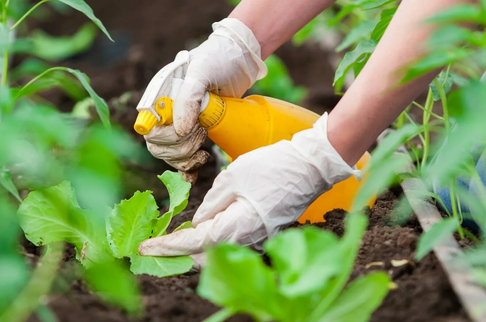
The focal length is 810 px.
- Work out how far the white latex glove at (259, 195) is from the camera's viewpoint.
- 752mm
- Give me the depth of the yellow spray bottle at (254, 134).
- 840mm
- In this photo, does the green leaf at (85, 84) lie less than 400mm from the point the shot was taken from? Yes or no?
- No
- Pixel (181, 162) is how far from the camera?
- 865mm
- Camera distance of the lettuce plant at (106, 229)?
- 765mm
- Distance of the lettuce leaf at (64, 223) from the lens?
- 761mm
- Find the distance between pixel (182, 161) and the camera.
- 864mm
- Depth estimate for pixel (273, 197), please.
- 754mm
